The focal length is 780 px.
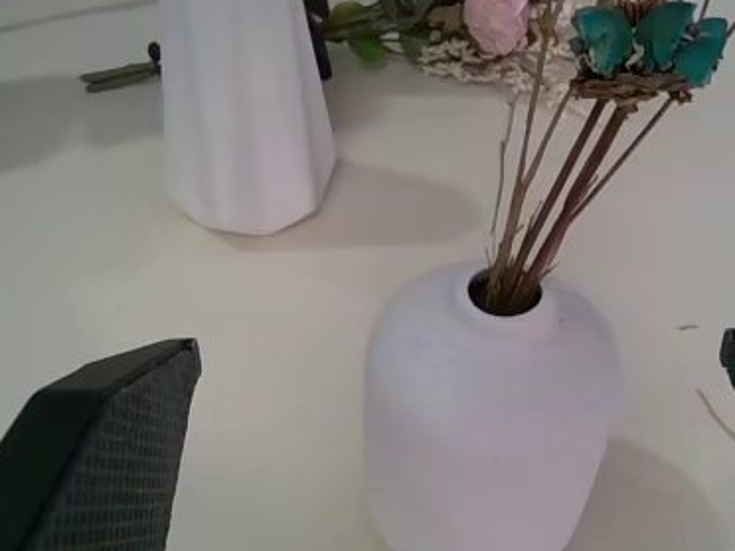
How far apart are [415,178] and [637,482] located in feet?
0.658

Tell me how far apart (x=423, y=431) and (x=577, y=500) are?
5.1cm

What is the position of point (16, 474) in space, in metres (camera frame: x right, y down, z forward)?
(-0.030, 0.017, 0.066)

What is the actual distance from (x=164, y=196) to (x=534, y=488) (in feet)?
0.850

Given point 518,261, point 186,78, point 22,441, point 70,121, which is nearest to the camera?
point 22,441

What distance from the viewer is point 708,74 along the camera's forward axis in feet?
0.465

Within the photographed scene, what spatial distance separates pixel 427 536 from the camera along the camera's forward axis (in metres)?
0.225

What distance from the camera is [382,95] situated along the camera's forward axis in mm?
461

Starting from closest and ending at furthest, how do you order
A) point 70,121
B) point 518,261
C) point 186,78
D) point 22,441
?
point 22,441 < point 518,261 < point 186,78 < point 70,121

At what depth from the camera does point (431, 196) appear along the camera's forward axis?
398 mm

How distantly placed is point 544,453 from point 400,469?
0.143ft

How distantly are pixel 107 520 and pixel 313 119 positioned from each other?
0.292 m

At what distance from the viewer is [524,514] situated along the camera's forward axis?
207 millimetres

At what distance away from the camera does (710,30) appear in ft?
0.473

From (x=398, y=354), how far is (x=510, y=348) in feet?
0.100

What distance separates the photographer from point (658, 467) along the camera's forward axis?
26.9 cm

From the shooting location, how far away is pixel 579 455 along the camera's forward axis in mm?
200

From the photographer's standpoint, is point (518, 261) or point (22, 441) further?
point (518, 261)

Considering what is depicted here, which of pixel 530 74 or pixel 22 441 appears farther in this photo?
pixel 530 74

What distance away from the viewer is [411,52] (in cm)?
46.5

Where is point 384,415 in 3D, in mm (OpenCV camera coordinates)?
(5, 38, 213)

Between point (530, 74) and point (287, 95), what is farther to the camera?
point (530, 74)

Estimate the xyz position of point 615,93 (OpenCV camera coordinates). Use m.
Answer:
(0.051, -0.037, 0.156)
